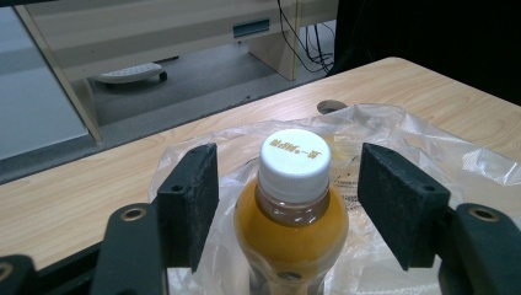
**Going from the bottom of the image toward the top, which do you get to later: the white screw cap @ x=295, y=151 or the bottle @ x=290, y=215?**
the white screw cap

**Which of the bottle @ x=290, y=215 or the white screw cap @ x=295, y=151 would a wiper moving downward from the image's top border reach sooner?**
the white screw cap

